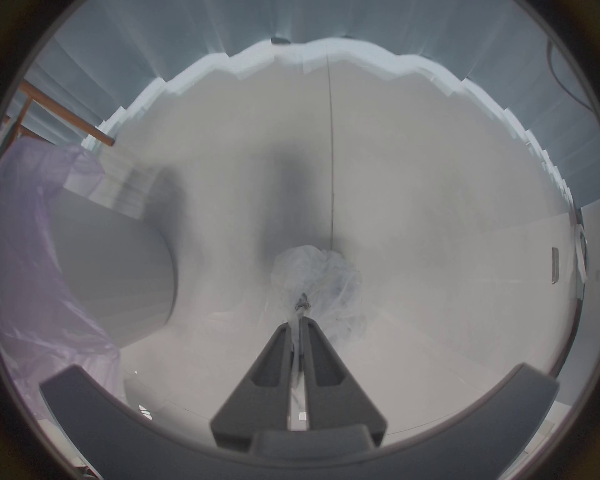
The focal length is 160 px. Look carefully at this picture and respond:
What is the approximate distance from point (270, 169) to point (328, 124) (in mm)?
113

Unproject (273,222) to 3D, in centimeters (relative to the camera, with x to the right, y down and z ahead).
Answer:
(-3.0, -2.2, 18.9)

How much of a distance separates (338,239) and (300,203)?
6.3cm

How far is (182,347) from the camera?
163 millimetres

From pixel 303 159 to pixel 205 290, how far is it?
207mm

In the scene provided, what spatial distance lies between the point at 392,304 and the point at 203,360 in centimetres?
24.5

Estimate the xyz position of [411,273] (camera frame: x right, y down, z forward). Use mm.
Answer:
(136, 39, 172)

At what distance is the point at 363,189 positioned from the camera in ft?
0.633

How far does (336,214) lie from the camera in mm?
189

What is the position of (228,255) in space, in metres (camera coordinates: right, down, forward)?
(-0.084, 0.017, 0.182)

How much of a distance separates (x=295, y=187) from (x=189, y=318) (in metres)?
0.214

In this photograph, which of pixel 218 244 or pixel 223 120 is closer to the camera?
pixel 218 244

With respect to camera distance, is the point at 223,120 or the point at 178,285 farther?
the point at 223,120

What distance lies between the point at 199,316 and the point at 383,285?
223 millimetres

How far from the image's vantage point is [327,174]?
19.7 centimetres

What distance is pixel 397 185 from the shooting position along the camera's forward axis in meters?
0.192

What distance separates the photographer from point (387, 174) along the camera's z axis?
0.640 ft

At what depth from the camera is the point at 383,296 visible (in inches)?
6.65

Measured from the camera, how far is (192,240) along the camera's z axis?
0.601 ft

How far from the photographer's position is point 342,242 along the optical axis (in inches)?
7.25

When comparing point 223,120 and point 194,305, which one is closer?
point 194,305
